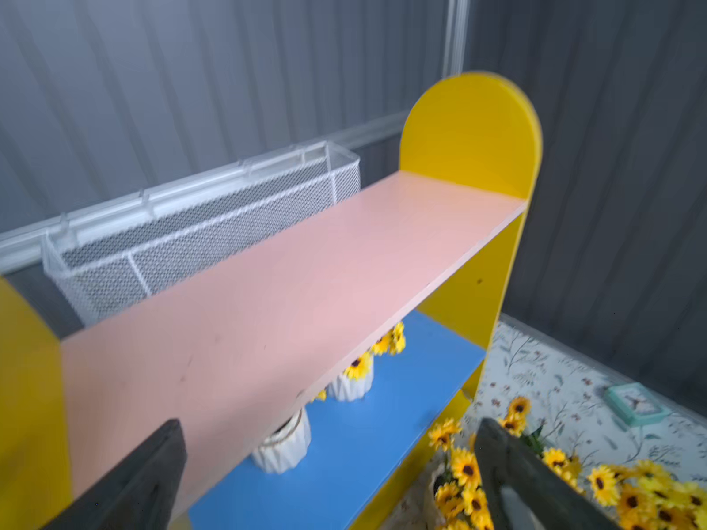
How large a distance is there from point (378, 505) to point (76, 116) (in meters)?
0.64

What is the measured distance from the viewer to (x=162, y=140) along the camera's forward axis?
0.36m

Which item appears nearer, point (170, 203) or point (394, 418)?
point (170, 203)

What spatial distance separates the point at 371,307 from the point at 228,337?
123 mm

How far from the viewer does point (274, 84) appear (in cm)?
43.4

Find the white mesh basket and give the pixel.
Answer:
(201,239)

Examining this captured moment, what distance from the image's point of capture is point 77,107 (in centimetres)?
29.0

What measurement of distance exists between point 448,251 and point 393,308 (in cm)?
10.1

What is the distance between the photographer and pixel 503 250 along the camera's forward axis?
0.45 m

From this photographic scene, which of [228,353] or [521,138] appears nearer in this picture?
[228,353]

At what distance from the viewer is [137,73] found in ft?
1.04

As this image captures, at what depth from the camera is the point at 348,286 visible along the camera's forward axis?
28.2cm

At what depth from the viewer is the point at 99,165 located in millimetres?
319

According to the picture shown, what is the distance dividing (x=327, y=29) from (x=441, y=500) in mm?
654

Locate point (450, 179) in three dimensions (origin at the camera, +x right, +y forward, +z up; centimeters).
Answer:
(14.1, 45.3, 11.7)

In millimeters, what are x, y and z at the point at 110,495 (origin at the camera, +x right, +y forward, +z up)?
(-54, 61, -48)

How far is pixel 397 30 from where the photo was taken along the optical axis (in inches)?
22.19

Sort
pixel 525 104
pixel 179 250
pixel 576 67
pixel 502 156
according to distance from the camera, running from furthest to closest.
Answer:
pixel 576 67 → pixel 502 156 → pixel 525 104 → pixel 179 250
